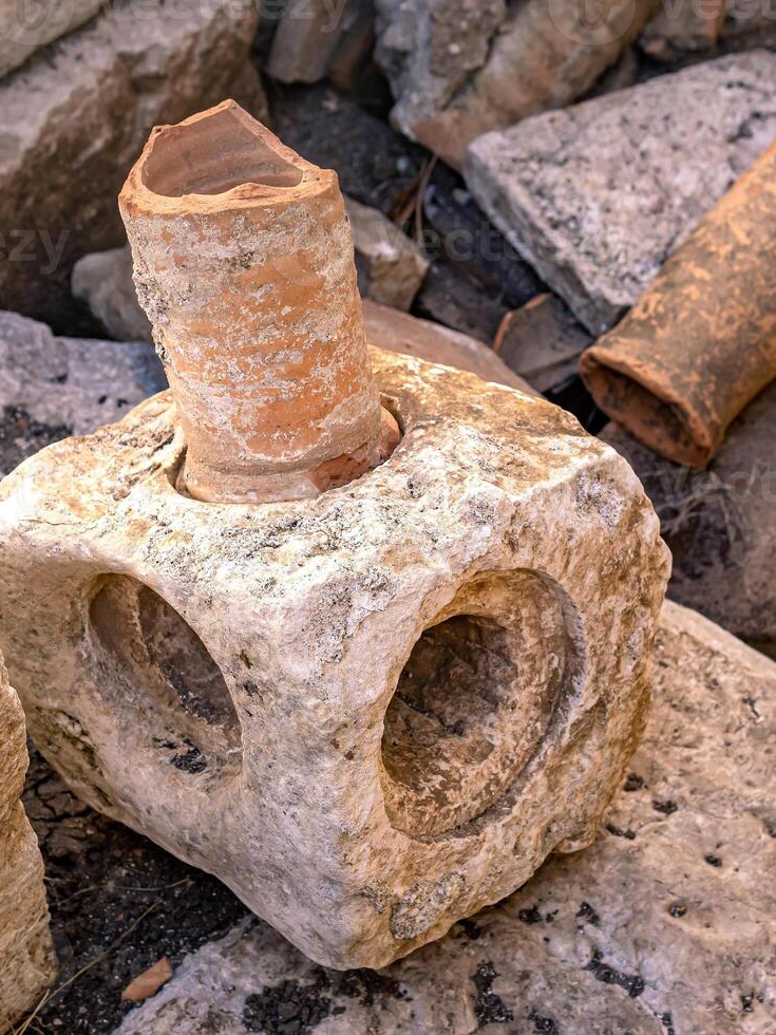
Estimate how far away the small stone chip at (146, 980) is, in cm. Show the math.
Endpoints: (121, 1000), (171, 962)
Actual span ≈ 10.2 cm
Span in the image = √((171 - 121)² + (1000 - 962)²) = 63 px
Focal length ≈ 1240 px
Distance = focal length × actual span / span in the image = 1240 × 10.2 / 63 = 200.8 cm
